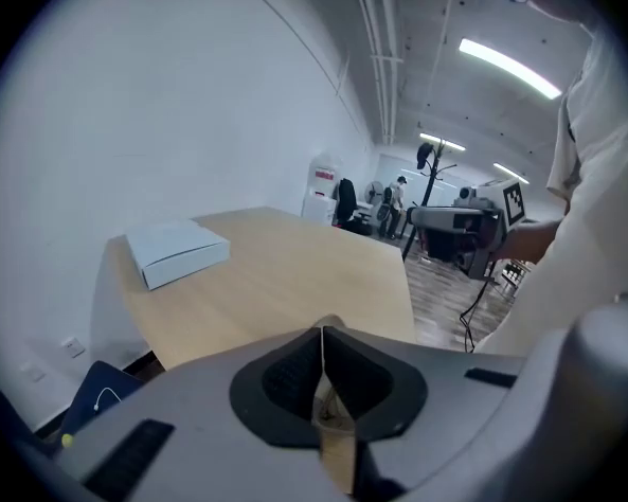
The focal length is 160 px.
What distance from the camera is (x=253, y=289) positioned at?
14.54 inches

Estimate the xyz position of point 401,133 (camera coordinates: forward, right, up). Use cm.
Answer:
(341.4, 239.9, 320.3)

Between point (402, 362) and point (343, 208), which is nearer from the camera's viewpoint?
point (402, 362)

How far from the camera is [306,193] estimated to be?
1.667m

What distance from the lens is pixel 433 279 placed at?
2179 mm

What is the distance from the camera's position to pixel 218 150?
671 millimetres

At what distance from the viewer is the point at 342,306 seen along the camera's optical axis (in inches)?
14.75

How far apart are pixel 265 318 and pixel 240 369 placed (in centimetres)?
25.9

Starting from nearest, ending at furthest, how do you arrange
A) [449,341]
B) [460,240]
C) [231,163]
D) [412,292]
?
[460,240]
[231,163]
[449,341]
[412,292]

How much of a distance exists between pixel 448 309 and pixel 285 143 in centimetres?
244.7

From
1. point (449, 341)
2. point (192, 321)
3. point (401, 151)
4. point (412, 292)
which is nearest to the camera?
point (192, 321)

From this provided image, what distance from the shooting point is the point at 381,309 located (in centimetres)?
38.5

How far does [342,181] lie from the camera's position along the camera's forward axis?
2.301 meters

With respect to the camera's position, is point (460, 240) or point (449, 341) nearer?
point (460, 240)

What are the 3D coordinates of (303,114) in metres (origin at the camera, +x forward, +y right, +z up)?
(1.098, -0.096, 1.152)

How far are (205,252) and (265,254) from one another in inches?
7.58

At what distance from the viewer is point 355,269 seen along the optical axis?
0.553 metres

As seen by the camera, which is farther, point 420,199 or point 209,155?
point 420,199

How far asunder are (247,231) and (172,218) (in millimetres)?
381

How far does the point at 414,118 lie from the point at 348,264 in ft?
15.225

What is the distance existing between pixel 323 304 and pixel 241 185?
0.892 metres

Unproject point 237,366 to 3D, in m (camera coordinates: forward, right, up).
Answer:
(0.064, -0.037, -0.057)

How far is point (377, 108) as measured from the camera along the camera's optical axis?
284.8 centimetres
